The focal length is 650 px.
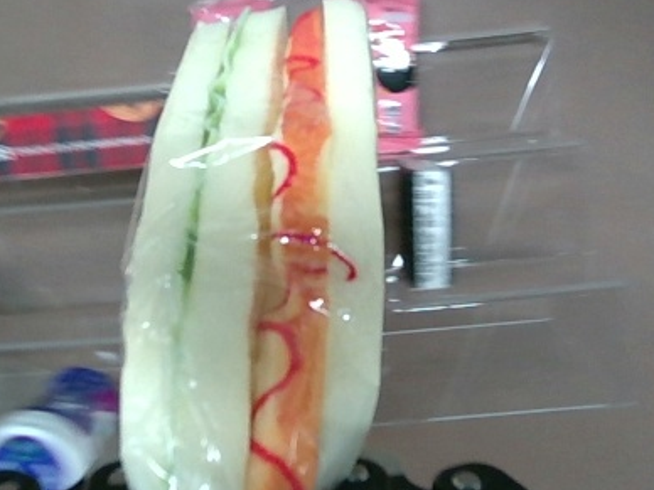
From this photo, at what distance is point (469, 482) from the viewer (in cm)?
10.8

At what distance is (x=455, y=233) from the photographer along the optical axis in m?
0.536

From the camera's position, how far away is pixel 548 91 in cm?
51.2

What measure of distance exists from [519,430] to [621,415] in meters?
0.085

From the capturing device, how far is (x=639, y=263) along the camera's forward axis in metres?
0.541

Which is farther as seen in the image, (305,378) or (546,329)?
(546,329)

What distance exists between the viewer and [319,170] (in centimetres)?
13.4

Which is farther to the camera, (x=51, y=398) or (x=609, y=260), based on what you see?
(x=609, y=260)

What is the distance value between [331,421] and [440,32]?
0.449 m

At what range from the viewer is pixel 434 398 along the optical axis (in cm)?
56.6

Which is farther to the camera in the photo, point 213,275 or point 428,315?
point 428,315

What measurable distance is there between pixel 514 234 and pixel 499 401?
144 millimetres

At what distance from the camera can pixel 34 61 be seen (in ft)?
1.670

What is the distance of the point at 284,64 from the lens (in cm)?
15.8

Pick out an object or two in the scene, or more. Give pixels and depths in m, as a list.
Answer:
- lifted sandwich [253,278]: 0.118 m

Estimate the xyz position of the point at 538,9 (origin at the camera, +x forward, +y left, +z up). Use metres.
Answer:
(0.499, -0.165, 0.184)

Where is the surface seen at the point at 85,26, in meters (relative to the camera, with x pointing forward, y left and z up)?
(0.503, 0.195, 0.177)

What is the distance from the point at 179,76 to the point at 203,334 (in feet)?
0.237
